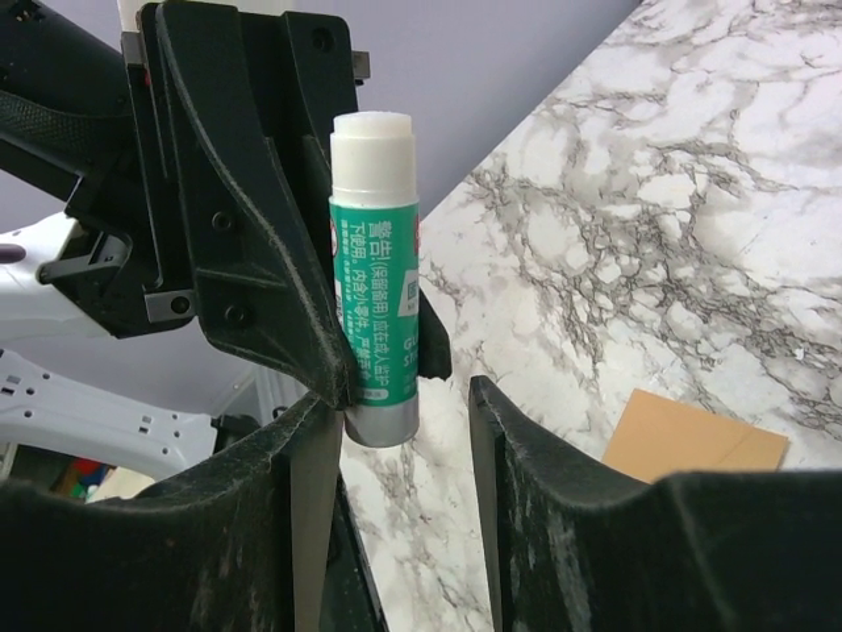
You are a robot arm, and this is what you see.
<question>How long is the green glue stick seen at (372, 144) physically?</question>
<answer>Around 7.6 centimeters long.</answer>
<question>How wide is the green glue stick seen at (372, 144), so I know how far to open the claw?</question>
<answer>1.8 centimeters wide.</answer>
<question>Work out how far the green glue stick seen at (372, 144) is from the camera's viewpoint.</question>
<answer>Roughly 9.9 centimeters from the viewpoint.</answer>
